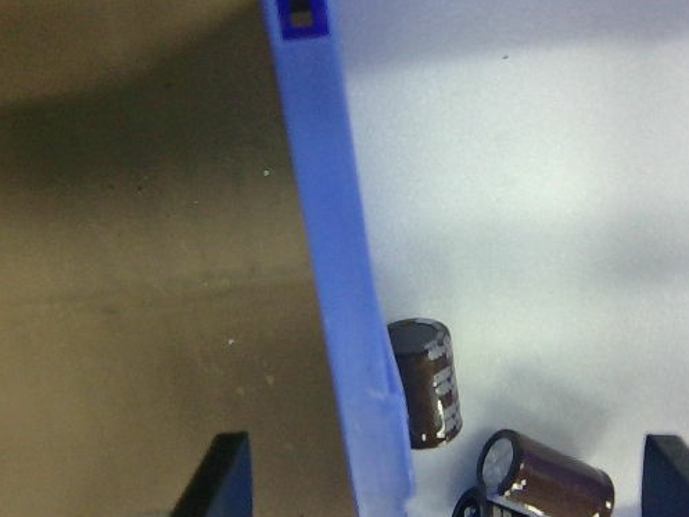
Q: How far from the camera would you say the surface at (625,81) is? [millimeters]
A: about 246 millimeters
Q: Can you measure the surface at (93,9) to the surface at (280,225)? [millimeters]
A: about 104 millimeters
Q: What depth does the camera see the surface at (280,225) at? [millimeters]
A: about 266 millimeters
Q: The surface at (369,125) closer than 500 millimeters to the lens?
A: yes
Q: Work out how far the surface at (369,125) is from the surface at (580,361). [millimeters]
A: about 145 millimeters
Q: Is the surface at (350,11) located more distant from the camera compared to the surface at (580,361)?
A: no
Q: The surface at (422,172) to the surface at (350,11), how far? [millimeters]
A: about 67 millimeters
